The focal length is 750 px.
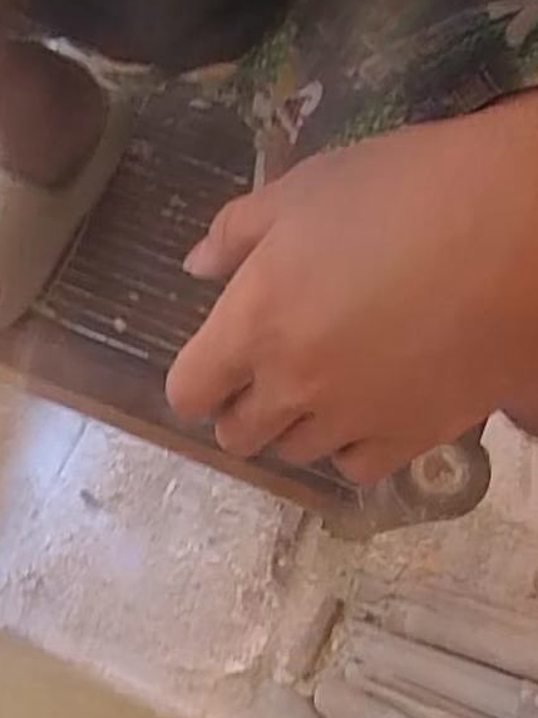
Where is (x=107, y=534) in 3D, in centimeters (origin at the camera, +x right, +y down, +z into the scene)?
(-20.0, 21.7, 90.7)

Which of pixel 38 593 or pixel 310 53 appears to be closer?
pixel 310 53

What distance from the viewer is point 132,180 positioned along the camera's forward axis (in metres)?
0.68

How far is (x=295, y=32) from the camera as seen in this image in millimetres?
426

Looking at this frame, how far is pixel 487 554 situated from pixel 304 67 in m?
0.68

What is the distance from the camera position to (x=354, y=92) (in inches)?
15.12

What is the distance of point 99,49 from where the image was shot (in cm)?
47.9

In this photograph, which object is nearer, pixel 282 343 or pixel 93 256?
pixel 282 343

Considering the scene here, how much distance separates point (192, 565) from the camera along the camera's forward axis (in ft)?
2.95

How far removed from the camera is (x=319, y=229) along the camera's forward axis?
18.7cm

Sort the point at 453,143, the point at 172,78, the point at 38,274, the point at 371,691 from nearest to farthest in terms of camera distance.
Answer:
the point at 453,143
the point at 172,78
the point at 38,274
the point at 371,691

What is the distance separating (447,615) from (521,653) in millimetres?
95

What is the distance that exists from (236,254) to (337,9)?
0.24 meters

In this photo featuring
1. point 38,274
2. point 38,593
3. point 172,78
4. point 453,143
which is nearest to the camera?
point 453,143

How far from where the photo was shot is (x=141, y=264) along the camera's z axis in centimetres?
66.2

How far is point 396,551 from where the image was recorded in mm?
899

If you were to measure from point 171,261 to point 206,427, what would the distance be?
0.496 ft

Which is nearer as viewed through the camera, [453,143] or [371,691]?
[453,143]

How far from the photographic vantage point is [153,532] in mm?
909

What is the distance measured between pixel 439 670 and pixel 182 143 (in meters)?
0.59

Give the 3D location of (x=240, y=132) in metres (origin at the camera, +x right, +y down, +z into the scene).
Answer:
(-0.026, -0.202, 0.699)

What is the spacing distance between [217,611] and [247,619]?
38 millimetres

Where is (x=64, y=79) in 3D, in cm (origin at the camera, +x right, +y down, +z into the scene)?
(-16.5, -22.3, 62.8)
